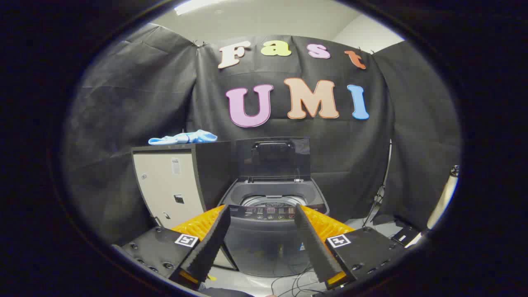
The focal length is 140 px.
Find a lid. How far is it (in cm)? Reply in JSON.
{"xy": [272, 157], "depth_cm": 60.7}
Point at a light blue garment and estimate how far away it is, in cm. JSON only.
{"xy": [200, 136], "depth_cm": 46.4}
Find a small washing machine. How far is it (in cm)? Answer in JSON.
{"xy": [274, 185], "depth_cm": 57.9}
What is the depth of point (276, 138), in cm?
59.6
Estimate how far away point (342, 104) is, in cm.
71.9
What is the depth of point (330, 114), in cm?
73.2
